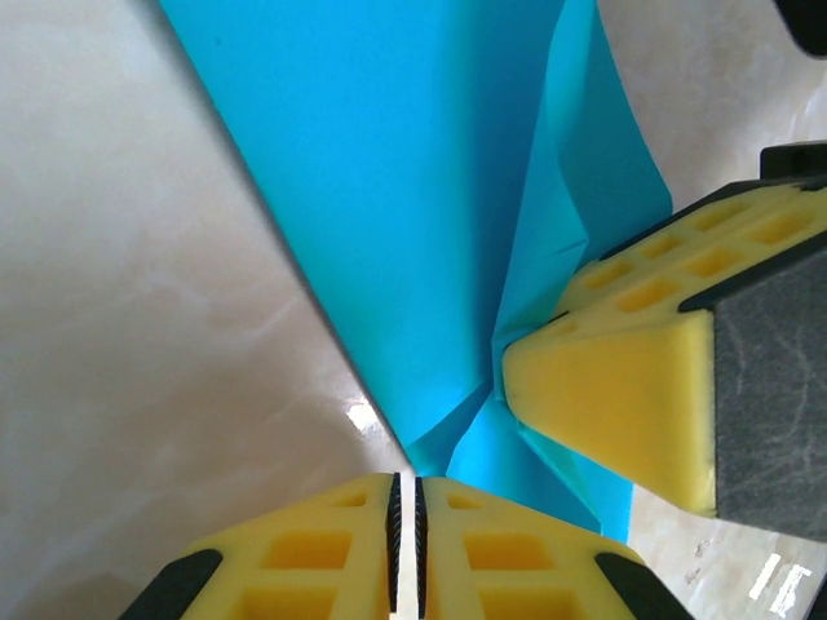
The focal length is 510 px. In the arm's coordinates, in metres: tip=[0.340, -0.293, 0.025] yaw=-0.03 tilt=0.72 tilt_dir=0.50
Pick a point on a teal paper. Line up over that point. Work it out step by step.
Teal paper: at (443, 151)
Spot straight below the gripper: (382, 483)
Offset right in the image: about 0.012 m
Offset up in the image: about 0.065 m
Image right, in the arm's axes = (cos(yaw), sin(yaw)) = (cos(-0.03), sin(-0.03)) = (1.000, -0.030)
Image up, in the arm's axes = (-sin(yaw), cos(yaw)) = (0.030, 1.000)
Move = offset right * image right + offset up * image up = 0.012 * (1.000, -0.030) + 0.065 * (0.030, 1.000) = (0.014, 0.065) m
Target = tip + move = (0.340, -0.293) + (0.014, 0.065) = (0.354, -0.228) m
Length of the move = sqrt(0.014^2 + 0.065^2) = 0.066 m
Lined up before the move (within 0.02 m)? 0.066 >= 0.02, so no
